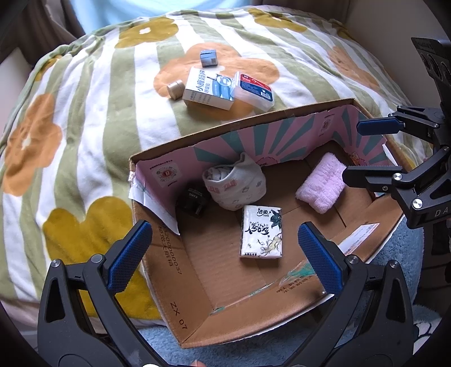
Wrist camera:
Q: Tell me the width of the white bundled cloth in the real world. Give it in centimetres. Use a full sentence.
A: The physical width of the white bundled cloth comes out to 6.6 cm.
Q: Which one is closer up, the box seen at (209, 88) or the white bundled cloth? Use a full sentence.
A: Of the box seen at (209, 88) and the white bundled cloth, nearest the camera position is the white bundled cloth.
